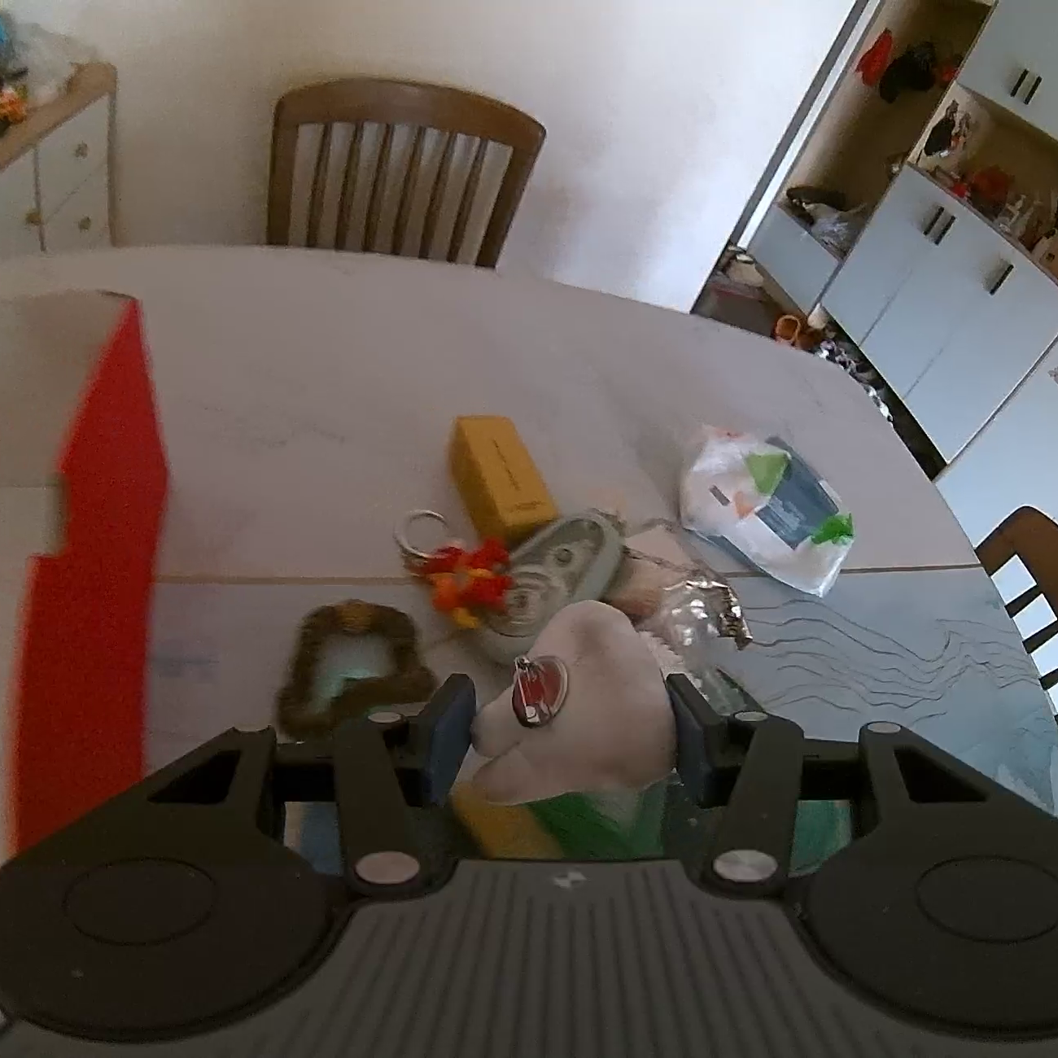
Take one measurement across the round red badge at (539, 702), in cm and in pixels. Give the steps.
Actual span ≈ 1.6 cm
Edge pixels: (539, 657), (539, 728)
Span in the image = 728 - 657 = 71 px
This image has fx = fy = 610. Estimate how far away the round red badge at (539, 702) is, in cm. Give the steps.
Distance = focal length × actual span / span in the image = 610 × 1.6 / 71 = 13.7 cm
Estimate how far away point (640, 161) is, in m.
1.019
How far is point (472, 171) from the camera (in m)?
0.899
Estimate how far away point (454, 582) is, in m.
0.254
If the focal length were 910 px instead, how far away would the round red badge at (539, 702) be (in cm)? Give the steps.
Distance = focal length × actual span / span in the image = 910 × 1.6 / 71 = 20.5 cm
